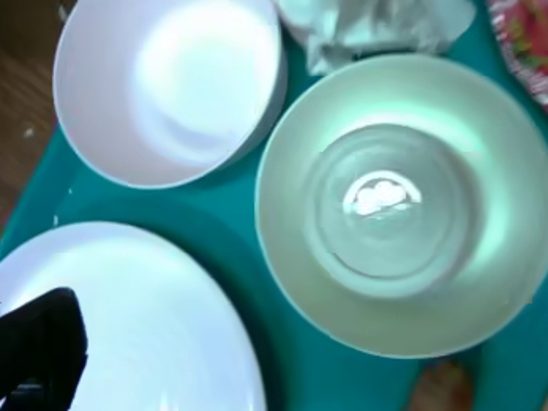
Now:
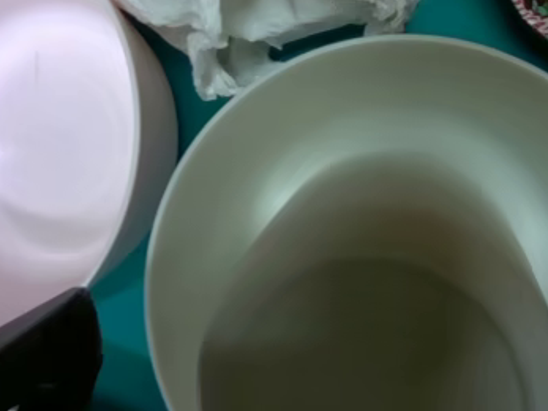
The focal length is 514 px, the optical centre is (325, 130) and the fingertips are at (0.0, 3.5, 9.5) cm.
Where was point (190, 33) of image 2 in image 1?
[311, 34]
